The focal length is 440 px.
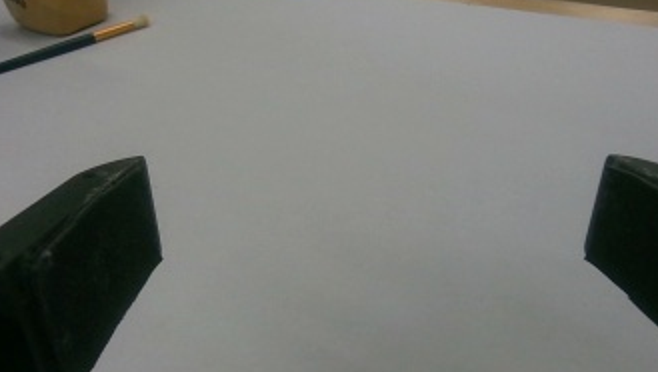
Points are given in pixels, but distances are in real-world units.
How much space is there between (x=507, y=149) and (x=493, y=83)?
2.84 inches

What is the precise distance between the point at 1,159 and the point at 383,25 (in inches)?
11.20

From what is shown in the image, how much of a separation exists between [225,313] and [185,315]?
0.015m

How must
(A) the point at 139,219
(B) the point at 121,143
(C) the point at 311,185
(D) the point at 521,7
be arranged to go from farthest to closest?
1. (D) the point at 521,7
2. (B) the point at 121,143
3. (C) the point at 311,185
4. (A) the point at 139,219

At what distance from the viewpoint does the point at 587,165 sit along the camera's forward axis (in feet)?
0.696

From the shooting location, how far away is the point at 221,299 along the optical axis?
6.62 inches

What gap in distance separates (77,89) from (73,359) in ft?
0.962

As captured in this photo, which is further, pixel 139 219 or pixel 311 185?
pixel 311 185

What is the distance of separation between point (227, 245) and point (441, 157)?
0.381 feet

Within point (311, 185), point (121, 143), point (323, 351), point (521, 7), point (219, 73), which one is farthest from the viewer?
point (521, 7)

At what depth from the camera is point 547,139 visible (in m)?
0.231

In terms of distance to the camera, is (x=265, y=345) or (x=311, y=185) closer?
(x=265, y=345)

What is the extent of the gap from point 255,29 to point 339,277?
26.9 centimetres

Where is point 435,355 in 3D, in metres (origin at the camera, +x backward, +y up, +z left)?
(-0.145, -0.057, -0.036)

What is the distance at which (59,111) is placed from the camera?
28.2 centimetres

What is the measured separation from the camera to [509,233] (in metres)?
0.182

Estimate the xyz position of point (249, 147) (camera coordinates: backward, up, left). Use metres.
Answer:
(-0.241, 0.022, 0.044)

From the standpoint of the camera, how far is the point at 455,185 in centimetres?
20.7

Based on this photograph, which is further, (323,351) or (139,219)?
(323,351)

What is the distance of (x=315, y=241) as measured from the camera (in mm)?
187

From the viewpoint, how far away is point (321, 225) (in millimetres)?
194

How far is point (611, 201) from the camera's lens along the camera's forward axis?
8.0 centimetres

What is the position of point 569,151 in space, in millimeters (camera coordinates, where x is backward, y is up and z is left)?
(-222, 18, -125)
